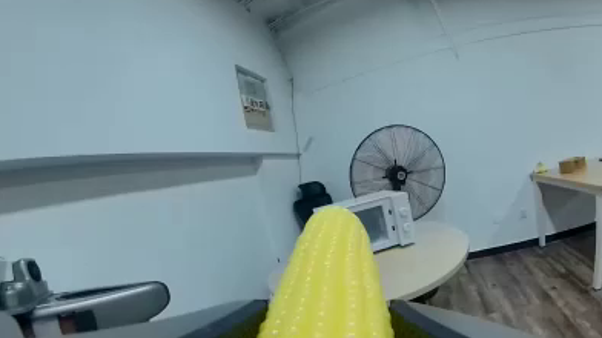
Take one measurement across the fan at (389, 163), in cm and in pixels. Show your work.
True size ≈ 76.7 cm
Edge pixels: (355, 150), (445, 184)
Size in the image = √((445 - 355)² + (184 - 150)²) = 96 px
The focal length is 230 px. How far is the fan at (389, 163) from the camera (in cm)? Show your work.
Distance = focal length × true size / size in the image = 230 × 76.7 / 96 = 183.8 cm
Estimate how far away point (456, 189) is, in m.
2.102
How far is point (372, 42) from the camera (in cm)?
213.2
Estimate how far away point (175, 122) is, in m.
1.113
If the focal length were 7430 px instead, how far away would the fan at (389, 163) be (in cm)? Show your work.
Distance = focal length × true size / size in the image = 7430 × 76.7 / 96 = 5936.3 cm
